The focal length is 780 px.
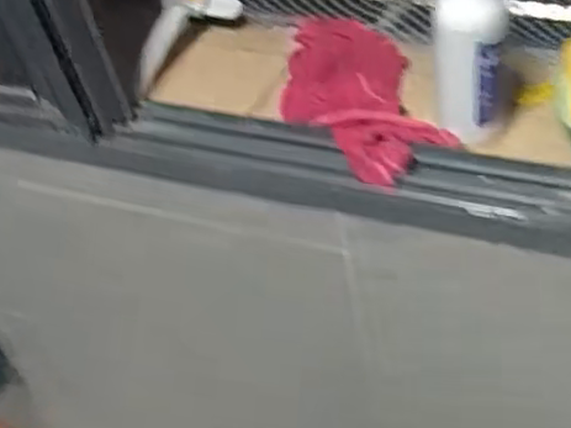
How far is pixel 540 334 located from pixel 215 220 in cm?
34.0

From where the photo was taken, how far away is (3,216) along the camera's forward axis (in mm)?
994

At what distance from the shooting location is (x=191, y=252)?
0.88 m

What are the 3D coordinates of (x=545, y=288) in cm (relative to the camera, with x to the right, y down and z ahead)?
(23.0, 6.6, 67.3)

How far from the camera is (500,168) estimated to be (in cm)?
67.6

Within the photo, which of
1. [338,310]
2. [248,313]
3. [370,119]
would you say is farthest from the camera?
[248,313]

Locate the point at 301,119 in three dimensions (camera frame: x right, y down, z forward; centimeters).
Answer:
(1.7, -9.5, 78.5)

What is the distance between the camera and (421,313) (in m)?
0.78

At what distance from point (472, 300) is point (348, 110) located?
21.5cm

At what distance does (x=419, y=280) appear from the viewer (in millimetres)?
740

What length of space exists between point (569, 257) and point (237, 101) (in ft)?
1.49

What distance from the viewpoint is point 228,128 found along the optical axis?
780 mm

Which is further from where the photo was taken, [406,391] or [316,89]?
[406,391]

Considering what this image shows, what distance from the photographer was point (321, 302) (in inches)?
33.28

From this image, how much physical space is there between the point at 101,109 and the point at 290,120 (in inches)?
7.20

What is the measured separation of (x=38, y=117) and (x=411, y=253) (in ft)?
1.28

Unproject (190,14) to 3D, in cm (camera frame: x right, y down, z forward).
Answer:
(-10.9, -23.4, 93.6)

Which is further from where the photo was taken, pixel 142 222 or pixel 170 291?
pixel 170 291

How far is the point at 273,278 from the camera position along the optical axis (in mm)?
846

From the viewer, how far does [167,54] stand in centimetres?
97.3

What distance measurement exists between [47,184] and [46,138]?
0.08 metres

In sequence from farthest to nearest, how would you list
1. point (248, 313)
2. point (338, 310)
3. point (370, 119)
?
point (248, 313) → point (338, 310) → point (370, 119)

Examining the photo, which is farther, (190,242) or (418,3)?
(418,3)
